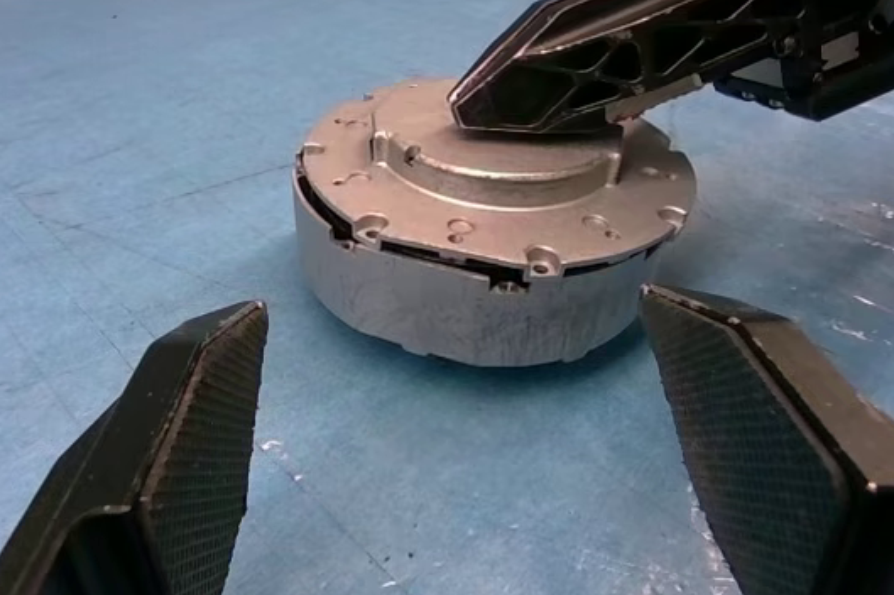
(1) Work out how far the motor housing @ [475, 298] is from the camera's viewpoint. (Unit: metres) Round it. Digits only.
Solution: 0.13
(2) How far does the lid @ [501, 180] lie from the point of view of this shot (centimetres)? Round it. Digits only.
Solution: 14
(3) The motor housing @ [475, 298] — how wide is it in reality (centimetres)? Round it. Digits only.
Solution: 5
